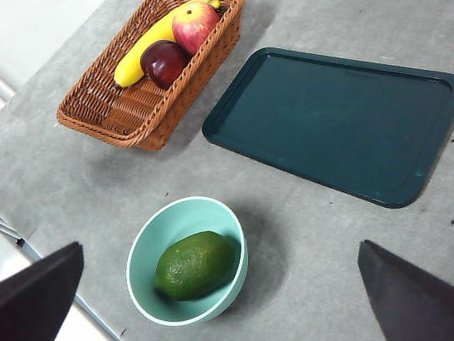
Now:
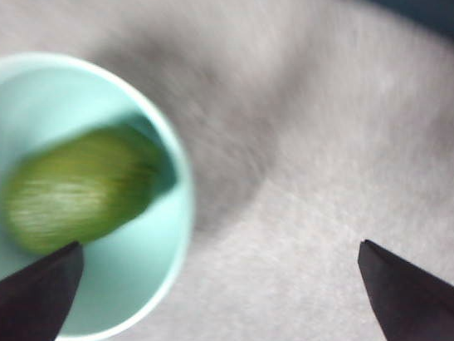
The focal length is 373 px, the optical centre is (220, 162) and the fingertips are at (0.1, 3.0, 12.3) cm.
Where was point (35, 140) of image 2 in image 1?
[178, 239]
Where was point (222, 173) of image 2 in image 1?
[265, 269]
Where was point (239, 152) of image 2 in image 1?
[275, 257]
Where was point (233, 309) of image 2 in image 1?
out of view
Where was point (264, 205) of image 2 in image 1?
[288, 287]
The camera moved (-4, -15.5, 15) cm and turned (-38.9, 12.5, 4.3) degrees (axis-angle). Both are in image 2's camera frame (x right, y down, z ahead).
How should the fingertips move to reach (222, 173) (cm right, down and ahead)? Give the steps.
In image 1: (265, 269)
Lens distortion: small
Corrected for the turn = (265, 269) rotated by (38.9, -12.5, -4.3) degrees = (178, 3)
Parallax in y = 3 − 173 = -170 px
Pixels from centre = 3 − 162 = -159 px
Depth = (focal length × move down − pixels from centre × move ahead) ÷ parallax = (373 × (-15.5) − (-159) × 15) ÷ (-170) = (-5781.5 − (-2385)) ÷ (-170) = -3396.5 ÷ (-170) = 20.0 cm
Right of the camera = (x − centre x) × depth ÷ focal length = (222 − 220) × 20.0 ÷ 373 = 0.1 cm
Down from the camera = (y − centre y) × depth ÷ focal length = (173 − 162) × 20.0 ÷ 373 = 0.6 cm
Offset = (right, down, depth) − fingertips = (0.1, 0.6, 20.0) − (0.1, 3.0, 12.3) = (0.0, -2.4, 7.7) cm
Would the fingertips close on that exact spot? no
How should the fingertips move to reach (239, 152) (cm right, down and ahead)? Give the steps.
In image 1: (275, 257)
Lens distortion: small
Corrected for the turn = (275, 257) rotated by (38.9, -12.5, -4.3) degrees = (188, -11)
Parallax in y = -11 − 152 = -163 px
Pixels from centre = -11 − 162 = -173 px
Depth = (focal length × move down − pixels from centre × move ahead) ÷ parallax = (373 × (-15.5) − (-173) × 15) ÷ (-163) = (-5781.5 − (-2595)) ÷ (-163) = -3186.5 ÷ (-163) = 19.5 cm
Right of the camera = (x − centre x) × depth ÷ focal length = (239 − 220) × 19.5 ÷ 373 = 1.0 cm
Down from the camera = (y − centre y) × depth ÷ focal length = (152 − 162) × 19.5 ÷ 373 = -0.5 cm
Offset = (right, down, depth) − fingertips = (1.0, -0.5, 19.5) − (0.1, 3.0, 12.3) = (0.9, -3.5, 7.2) cm
Would the fingertips close on that exact spot? no
